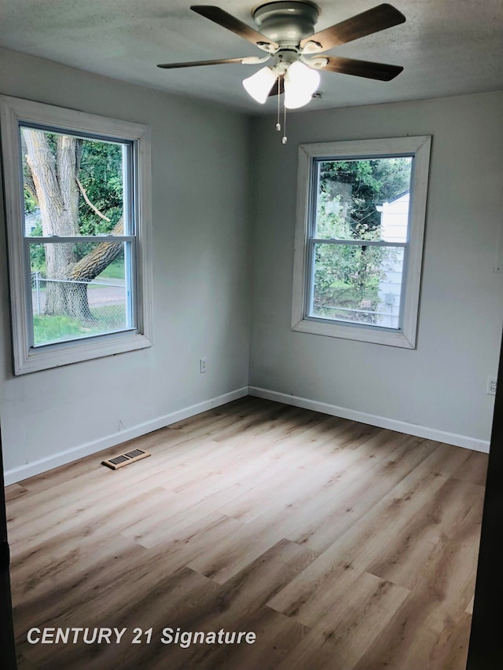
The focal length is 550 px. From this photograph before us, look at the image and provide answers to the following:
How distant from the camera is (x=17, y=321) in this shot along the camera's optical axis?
3162 millimetres

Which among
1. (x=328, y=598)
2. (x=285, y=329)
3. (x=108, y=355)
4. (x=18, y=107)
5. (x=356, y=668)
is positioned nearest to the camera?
(x=356, y=668)

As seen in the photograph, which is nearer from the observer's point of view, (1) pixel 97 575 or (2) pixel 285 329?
(1) pixel 97 575

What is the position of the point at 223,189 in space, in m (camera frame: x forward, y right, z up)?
(4.52, -0.23, 1.19)

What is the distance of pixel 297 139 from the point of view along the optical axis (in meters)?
4.52

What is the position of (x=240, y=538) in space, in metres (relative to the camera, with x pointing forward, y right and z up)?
(2.80, -0.05, -1.03)

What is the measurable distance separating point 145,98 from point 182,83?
31 centimetres

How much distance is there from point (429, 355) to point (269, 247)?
5.39 feet

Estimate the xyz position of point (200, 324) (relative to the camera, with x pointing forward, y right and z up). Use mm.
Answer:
(4512, -412, 83)

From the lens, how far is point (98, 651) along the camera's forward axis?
204 cm

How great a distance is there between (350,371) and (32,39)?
3.11 m

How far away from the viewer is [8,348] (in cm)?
315

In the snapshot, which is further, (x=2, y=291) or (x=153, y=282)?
(x=153, y=282)

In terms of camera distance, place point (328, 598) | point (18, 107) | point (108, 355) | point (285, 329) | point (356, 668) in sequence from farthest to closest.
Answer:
point (285, 329) > point (108, 355) > point (18, 107) > point (328, 598) > point (356, 668)

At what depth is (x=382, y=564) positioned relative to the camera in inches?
103

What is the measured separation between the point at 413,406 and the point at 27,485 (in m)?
2.73

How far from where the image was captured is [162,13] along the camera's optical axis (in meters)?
2.35

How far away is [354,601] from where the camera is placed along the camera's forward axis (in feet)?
7.70

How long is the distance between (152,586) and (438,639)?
1.18m

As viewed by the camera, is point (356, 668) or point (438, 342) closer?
point (356, 668)

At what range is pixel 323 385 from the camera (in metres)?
4.66

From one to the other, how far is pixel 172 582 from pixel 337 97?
3235 millimetres

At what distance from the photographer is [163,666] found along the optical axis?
198 cm
